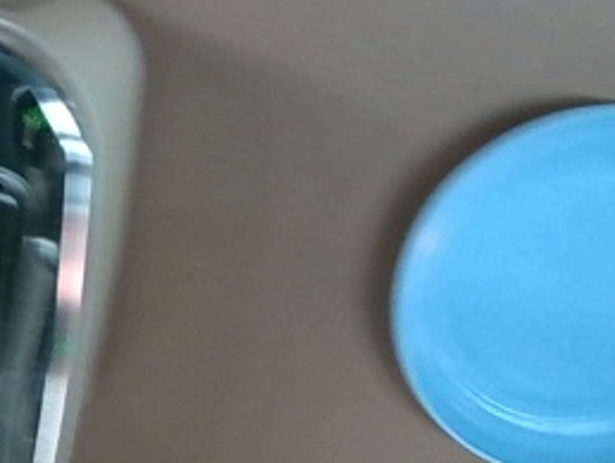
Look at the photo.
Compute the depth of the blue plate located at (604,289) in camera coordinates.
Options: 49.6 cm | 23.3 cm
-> 49.6 cm
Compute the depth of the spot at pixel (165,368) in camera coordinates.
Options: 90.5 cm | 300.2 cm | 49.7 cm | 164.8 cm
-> 49.7 cm
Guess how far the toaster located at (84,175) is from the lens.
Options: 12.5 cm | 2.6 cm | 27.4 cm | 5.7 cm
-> 27.4 cm
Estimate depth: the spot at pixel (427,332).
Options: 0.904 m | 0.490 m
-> 0.490 m
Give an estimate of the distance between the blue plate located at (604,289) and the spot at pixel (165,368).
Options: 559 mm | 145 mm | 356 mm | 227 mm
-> 227 mm
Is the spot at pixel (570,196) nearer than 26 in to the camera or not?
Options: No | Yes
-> Yes
